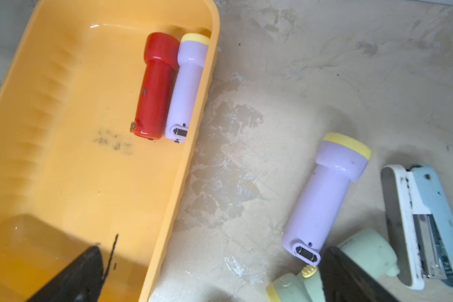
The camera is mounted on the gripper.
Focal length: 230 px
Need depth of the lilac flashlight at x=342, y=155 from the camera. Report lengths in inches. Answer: 8.6 in.
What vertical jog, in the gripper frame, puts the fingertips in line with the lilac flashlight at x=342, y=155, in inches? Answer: Down 1.0 in.
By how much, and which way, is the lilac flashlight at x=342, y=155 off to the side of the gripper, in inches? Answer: Right 4.9 in.
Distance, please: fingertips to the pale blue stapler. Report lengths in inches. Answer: 9.1 in.
